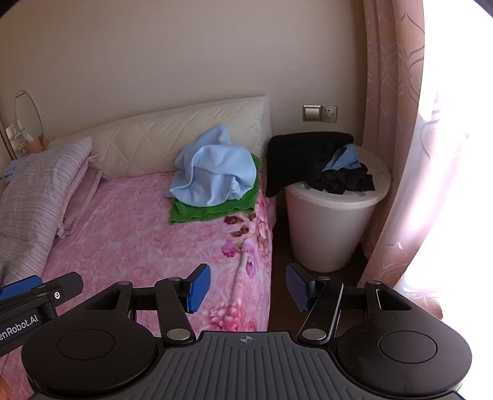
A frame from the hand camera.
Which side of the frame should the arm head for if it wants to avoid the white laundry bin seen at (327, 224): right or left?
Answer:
left
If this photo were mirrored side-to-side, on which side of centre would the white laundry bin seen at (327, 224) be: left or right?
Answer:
left
